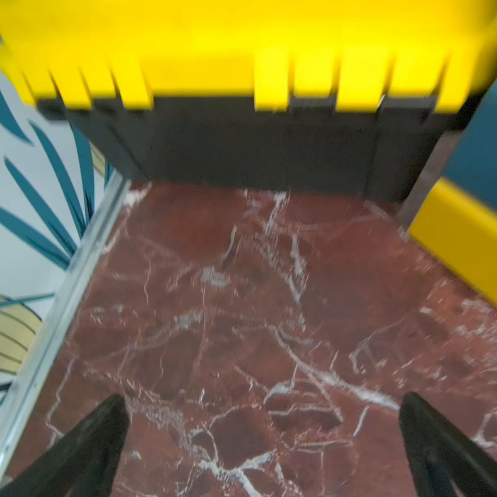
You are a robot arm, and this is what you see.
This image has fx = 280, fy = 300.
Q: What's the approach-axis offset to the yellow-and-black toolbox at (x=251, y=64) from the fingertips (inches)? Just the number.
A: 5.3
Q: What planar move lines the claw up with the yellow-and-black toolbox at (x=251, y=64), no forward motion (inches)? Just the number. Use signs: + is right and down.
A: -0.2, -4.1
